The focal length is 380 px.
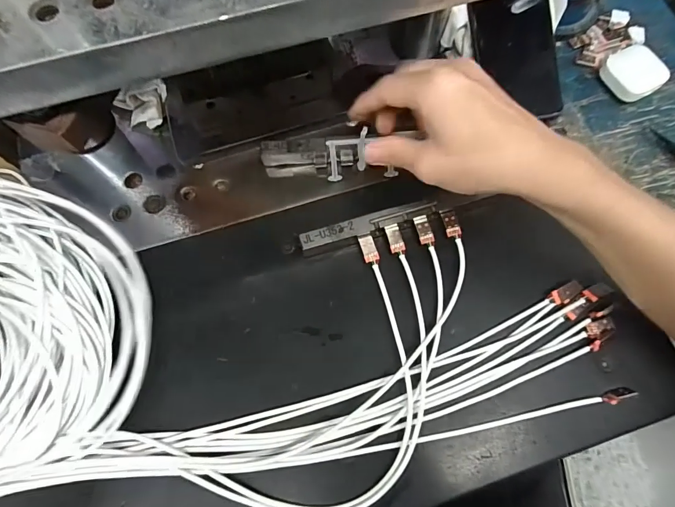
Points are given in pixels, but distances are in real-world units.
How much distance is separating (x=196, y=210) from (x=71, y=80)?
6.42 inches

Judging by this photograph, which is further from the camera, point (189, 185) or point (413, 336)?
point (189, 185)

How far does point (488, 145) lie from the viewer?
23.4 cm

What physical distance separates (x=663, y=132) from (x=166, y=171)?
46.8cm

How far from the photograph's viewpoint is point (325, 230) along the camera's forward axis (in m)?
0.314

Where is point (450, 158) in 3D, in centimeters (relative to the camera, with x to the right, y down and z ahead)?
(7.4, -6.2, 24.7)

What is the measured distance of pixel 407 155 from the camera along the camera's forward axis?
0.270m

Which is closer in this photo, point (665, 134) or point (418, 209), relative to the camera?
point (418, 209)

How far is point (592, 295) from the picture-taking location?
0.965 ft

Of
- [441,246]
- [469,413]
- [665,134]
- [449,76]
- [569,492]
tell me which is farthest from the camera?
[569,492]

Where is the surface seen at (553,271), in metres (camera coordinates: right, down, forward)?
(0.182, 0.015, 0.310)

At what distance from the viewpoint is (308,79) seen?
0.343 metres

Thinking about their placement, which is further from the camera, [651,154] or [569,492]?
[569,492]

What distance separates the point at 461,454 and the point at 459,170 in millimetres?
202

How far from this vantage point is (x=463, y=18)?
356mm

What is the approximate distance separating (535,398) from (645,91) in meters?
0.307

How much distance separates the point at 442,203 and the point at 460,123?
0.323 feet

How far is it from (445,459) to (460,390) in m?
0.050

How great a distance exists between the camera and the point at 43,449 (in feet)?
0.831

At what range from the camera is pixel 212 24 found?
0.180 meters

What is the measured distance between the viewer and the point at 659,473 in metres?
0.798

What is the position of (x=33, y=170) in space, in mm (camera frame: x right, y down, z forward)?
(-281, -76, 368)

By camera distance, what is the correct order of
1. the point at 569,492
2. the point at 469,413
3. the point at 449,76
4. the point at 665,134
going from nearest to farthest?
the point at 449,76
the point at 469,413
the point at 665,134
the point at 569,492
